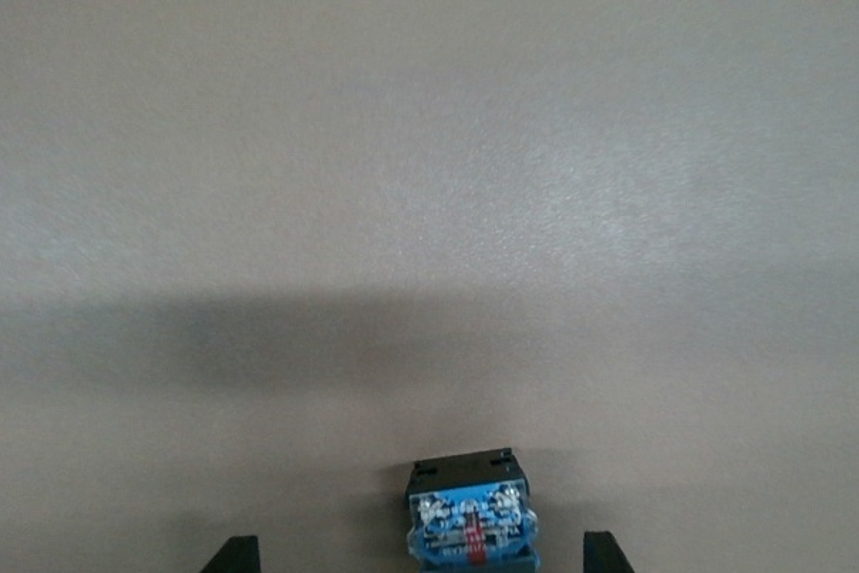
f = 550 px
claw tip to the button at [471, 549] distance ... 1 inch
